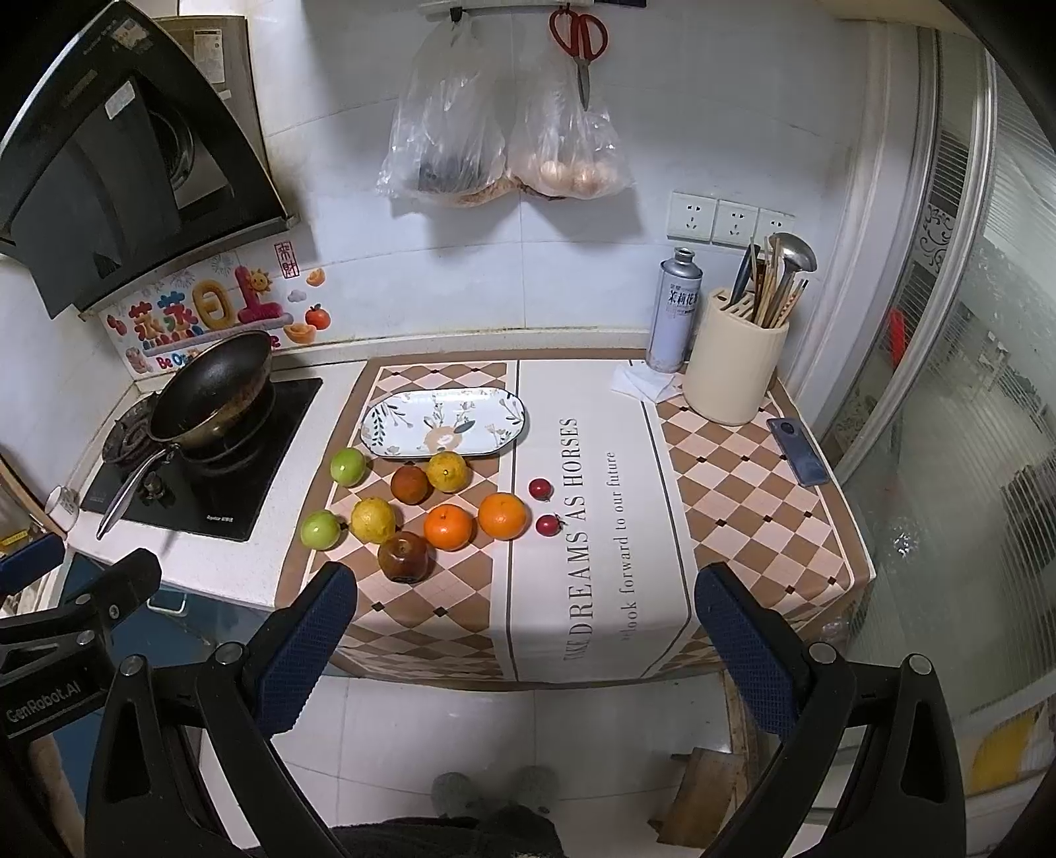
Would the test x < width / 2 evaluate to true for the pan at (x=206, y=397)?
Yes
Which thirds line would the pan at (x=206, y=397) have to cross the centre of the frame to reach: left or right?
Right
